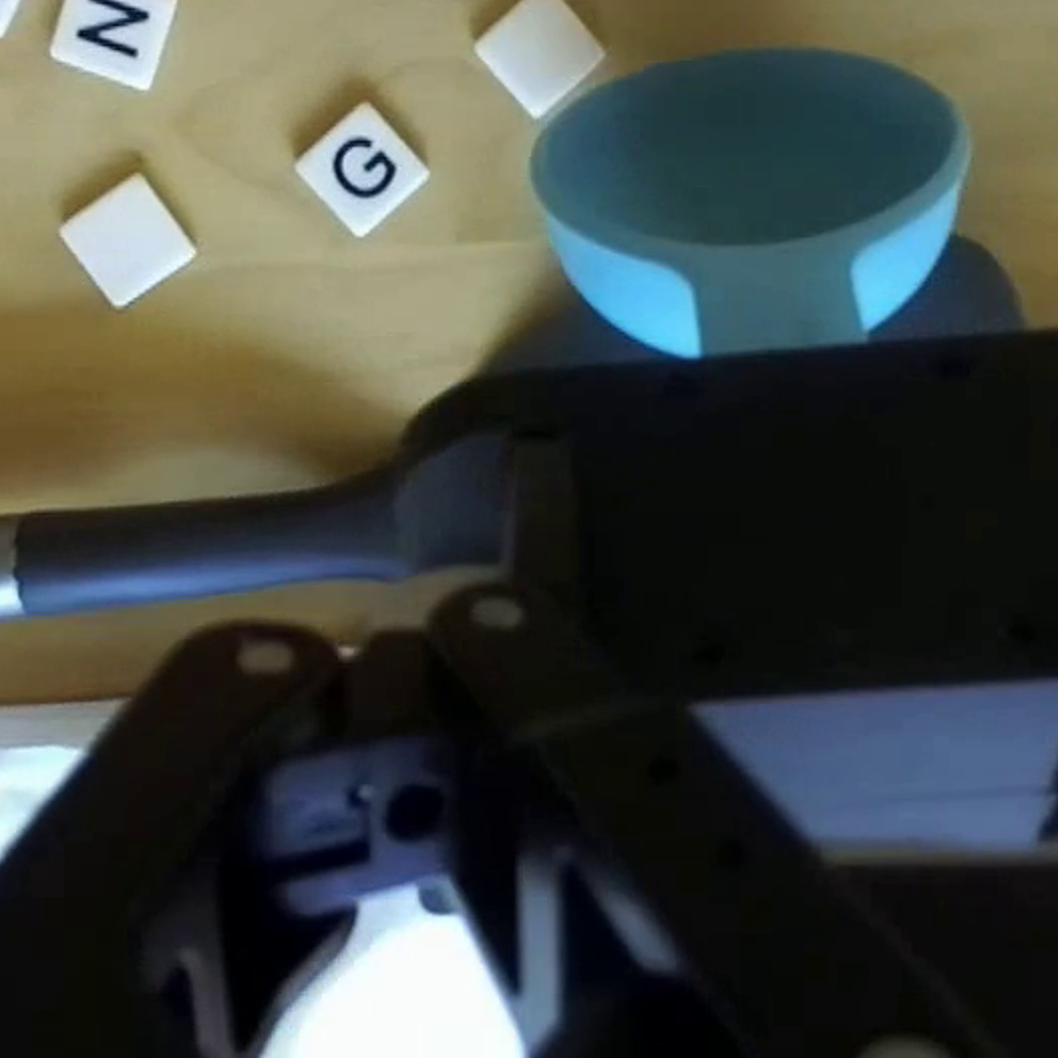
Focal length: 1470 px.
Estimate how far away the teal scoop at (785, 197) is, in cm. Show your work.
Physical size ≈ 5.8 cm
Opposite edges: (544, 220), (964, 181)
Size in the image = √((964 - 544)² + (220 - 181)²) = 422 px
Distance from the camera = focal length · physical size / size in the image = 1470 · 5.8 / 422 = 20.2 cm
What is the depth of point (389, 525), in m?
0.277
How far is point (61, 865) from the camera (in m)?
0.092
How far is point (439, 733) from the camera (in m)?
0.116
